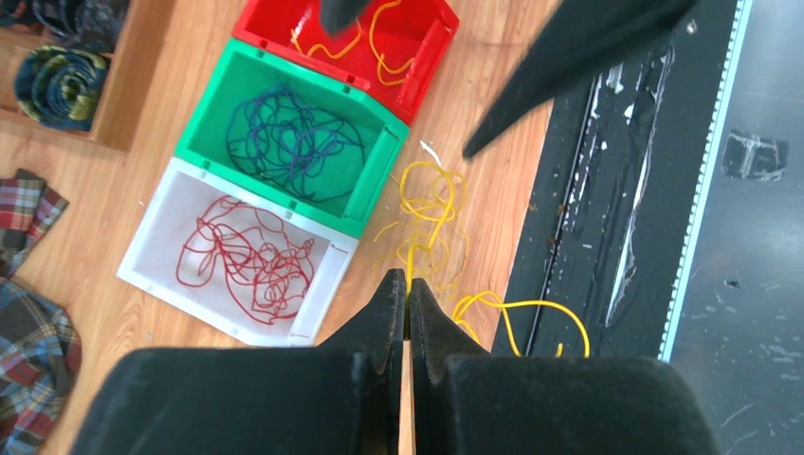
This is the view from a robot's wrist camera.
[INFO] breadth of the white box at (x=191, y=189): 11.8 cm.
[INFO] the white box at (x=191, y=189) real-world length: 18.5 cm.
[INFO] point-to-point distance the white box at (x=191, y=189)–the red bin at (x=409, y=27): 27.8 cm.
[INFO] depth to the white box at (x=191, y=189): 38.9 cm.
